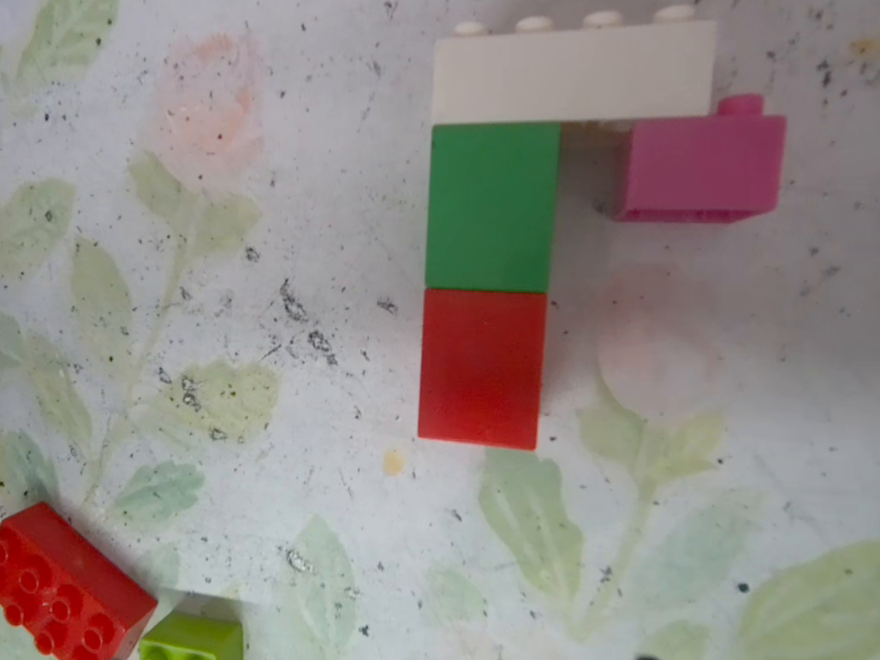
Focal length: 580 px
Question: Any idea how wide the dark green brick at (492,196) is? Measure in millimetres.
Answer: Approx. 31 millimetres.

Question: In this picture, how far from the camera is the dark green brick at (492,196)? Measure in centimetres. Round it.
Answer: Approx. 14 centimetres.

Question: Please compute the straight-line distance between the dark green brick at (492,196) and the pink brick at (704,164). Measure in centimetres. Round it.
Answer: Approx. 5 centimetres.

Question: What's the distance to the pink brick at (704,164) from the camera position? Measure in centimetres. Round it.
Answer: Approx. 13 centimetres.

